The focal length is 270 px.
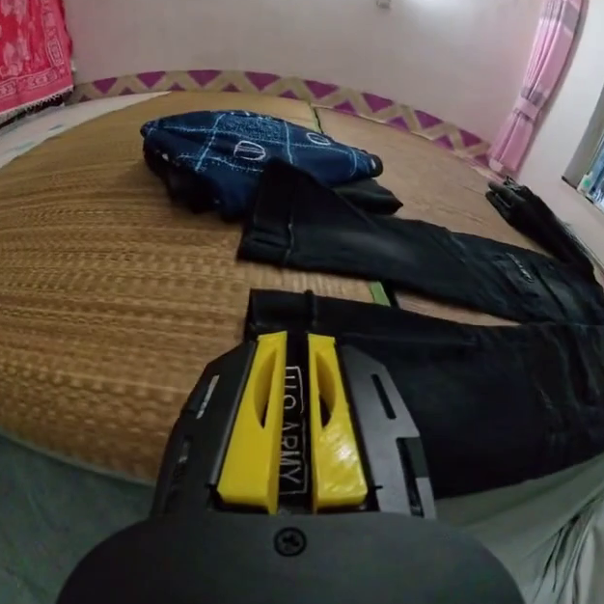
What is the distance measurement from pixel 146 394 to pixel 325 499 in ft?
0.46

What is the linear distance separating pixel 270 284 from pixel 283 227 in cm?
8.4

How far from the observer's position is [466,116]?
1622 millimetres

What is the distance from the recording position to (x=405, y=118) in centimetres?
169.9

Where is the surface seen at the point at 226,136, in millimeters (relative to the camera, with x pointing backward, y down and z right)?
(-353, -244, -109)

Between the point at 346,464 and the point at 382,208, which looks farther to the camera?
the point at 382,208

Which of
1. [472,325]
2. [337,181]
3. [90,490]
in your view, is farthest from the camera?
[337,181]

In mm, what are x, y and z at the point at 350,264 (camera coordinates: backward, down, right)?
(-279, -39, 50)

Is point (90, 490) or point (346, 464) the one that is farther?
point (90, 490)

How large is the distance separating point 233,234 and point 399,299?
18.8 centimetres

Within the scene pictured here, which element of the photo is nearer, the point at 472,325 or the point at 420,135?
the point at 472,325

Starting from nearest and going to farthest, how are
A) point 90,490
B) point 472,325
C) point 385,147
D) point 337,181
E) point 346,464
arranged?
point 346,464 → point 90,490 → point 472,325 → point 337,181 → point 385,147

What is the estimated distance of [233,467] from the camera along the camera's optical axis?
0.203 ft

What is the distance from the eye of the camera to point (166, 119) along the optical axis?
34.2 centimetres

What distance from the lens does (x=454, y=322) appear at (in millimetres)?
262

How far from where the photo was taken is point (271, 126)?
1.356 feet

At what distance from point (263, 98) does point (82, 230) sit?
1605 millimetres

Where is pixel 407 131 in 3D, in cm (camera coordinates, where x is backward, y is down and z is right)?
(-169.8, -125.1, 75.6)

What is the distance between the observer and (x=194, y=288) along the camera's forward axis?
0.22 meters

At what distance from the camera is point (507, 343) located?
264 mm

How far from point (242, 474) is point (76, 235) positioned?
0.33m

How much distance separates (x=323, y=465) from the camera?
64 millimetres

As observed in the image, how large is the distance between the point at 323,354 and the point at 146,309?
158 mm
